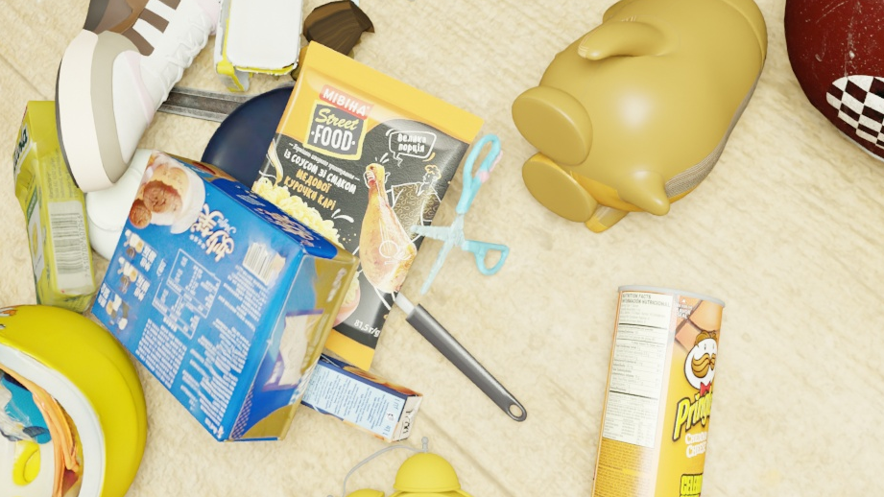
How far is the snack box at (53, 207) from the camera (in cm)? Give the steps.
Endpoints: (31, 100), (75, 311)
Actual size ~ 19.3 cm
Size in the image = sqrt((75 - 31)**2 + (311 - 100)**2) = 216 px
Focal length ~ 880 px
Depth = focal length * actual size / size in the image = 880 * 19.3 / 216 = 78.6 cm
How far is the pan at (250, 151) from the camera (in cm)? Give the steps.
Endpoints: (207, 144), (526, 414)
Actual size ~ 34.9 cm
Size in the image = sqrt((526 - 207)**2 + (414 - 144)**2) = 418 px
Depth = focal length * actual size / size in the image = 880 * 34.9 / 418 = 73.5 cm
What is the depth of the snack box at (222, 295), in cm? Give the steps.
Endpoints: (299, 221), (211, 435)
Actual size ~ 18.3 cm
Size in the image = sqrt((299 - 211)**2 + (435 - 221)**2) = 231 px
Depth = focal length * actual size / size in the image = 880 * 18.3 / 231 = 69.7 cm
